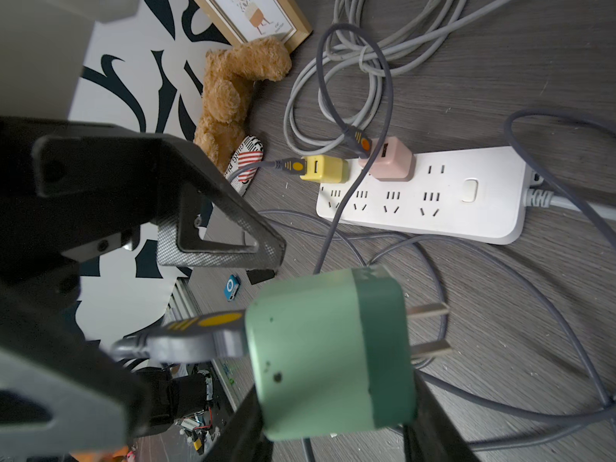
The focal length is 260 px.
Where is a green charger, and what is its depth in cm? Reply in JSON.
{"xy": [327, 331], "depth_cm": 6.9}
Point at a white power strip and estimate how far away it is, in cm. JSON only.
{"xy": [435, 204], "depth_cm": 24.4}
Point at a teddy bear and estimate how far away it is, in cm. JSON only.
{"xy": [258, 60], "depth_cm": 45.7}
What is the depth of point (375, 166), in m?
0.248
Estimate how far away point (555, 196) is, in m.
0.203
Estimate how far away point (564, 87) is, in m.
0.217
